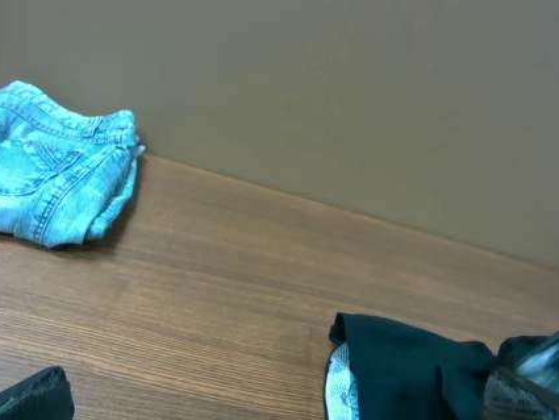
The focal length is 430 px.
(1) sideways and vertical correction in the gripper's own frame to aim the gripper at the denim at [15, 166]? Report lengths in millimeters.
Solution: 264 millimeters to the left / 49 millimeters down
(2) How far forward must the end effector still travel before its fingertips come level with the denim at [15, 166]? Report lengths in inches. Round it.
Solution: approx. 13 inches
